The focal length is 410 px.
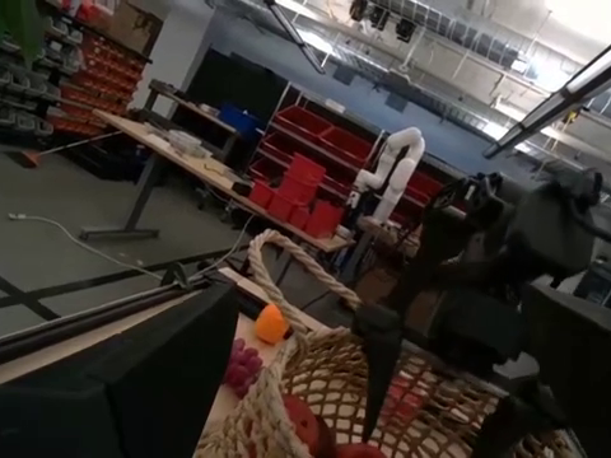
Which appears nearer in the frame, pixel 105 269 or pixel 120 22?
pixel 105 269

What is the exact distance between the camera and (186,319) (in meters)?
0.083

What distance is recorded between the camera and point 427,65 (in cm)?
443.1

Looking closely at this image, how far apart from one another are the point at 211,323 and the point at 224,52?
5853 mm

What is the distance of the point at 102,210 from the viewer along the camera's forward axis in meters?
3.693

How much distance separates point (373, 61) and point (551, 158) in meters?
2.407

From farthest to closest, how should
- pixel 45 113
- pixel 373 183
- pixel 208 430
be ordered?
pixel 45 113
pixel 373 183
pixel 208 430

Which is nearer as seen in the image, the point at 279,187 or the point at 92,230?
the point at 279,187

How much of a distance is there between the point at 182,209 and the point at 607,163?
15.344ft

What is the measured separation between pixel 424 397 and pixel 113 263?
285.0 centimetres

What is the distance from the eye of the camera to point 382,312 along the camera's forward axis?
330 mm

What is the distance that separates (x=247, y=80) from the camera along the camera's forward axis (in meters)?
5.173

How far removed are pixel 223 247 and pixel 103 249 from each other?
4.377 ft

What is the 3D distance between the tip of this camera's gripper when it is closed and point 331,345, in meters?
0.313

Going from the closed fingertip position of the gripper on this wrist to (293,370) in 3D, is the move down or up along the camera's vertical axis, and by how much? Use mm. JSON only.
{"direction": "down", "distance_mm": 106}

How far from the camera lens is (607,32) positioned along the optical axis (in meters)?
2.832

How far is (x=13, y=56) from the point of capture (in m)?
3.952

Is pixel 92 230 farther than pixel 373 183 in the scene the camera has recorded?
Yes

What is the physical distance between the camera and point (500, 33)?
3.356 meters

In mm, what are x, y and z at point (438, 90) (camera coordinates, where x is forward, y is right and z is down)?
(4736, 1573, -1632)

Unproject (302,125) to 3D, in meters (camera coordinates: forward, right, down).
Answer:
(4.662, -0.025, -1.161)

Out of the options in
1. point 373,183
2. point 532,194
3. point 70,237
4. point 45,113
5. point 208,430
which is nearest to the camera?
point 532,194

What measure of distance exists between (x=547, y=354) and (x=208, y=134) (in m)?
5.192

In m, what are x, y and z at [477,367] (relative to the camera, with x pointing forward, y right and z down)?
(0.314, 0.138, 0.110)

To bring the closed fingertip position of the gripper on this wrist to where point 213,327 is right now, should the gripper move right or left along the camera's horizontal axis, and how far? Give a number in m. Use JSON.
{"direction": "left", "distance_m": 0.042}

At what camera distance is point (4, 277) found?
227.3 cm

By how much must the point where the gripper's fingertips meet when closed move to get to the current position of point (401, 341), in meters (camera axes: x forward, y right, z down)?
(0.219, 0.056, 0.071)
